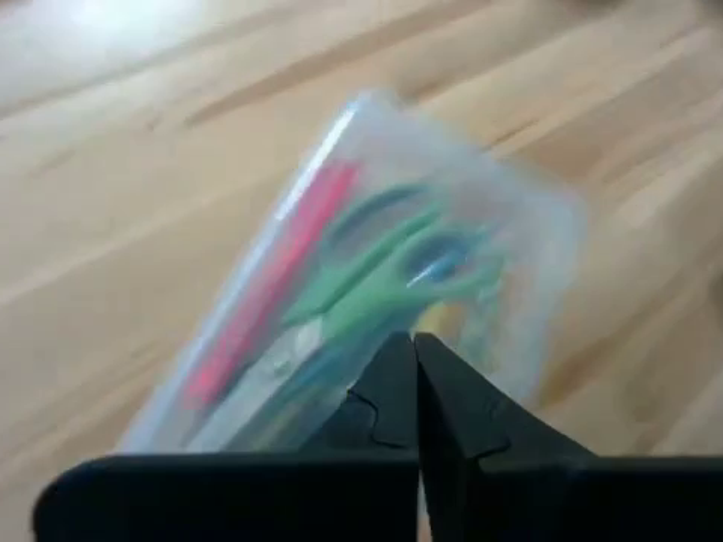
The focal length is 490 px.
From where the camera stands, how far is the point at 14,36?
10.00 inches

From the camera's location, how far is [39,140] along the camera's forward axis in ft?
0.77

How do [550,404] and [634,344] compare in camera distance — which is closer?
[550,404]

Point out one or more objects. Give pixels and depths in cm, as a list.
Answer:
- green scissors (401,279): 24.6 cm
- pink pencil (271,279): 23.2 cm

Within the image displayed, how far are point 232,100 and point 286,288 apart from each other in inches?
4.44

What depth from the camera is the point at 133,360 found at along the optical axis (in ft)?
0.68

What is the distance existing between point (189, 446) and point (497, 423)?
16.7 cm

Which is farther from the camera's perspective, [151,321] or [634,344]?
[634,344]

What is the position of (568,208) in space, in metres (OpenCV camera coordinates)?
(0.124, -0.037, 0.288)

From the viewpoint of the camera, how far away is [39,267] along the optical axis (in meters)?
0.21

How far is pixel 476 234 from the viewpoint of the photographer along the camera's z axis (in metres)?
0.27

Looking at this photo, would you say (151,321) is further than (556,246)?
No

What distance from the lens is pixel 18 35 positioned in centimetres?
25.5

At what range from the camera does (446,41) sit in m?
0.32

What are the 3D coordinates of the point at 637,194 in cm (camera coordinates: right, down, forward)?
(17.6, -4.9, 30.5)

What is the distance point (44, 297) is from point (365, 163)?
16.5 centimetres

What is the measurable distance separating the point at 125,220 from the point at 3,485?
0.379 feet

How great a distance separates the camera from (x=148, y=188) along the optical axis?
0.779ft
